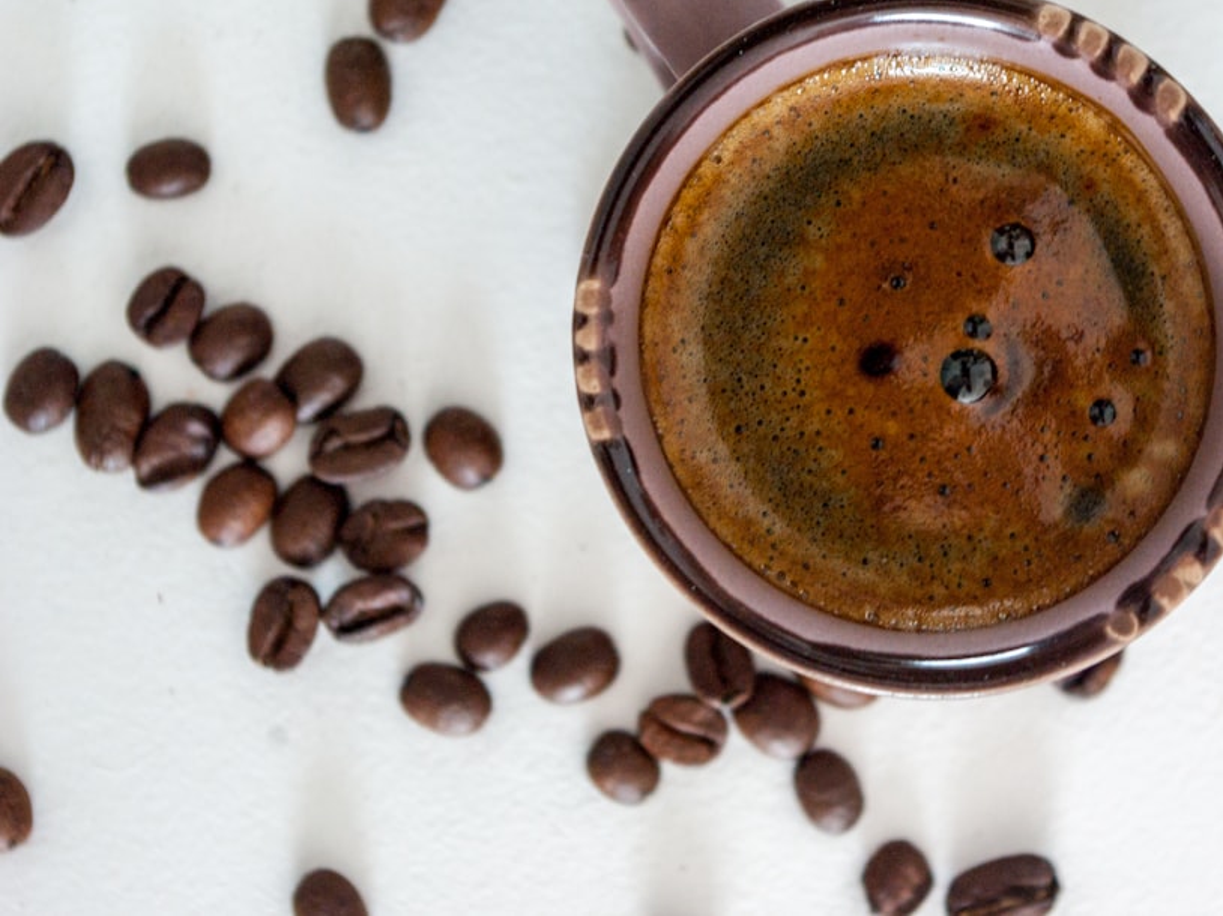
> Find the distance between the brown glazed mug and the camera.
245 mm from the camera.
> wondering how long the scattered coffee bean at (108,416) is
Somewhere around 13 mm.
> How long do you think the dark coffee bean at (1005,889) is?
Maybe 14 mm.
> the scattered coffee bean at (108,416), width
About 9 mm.
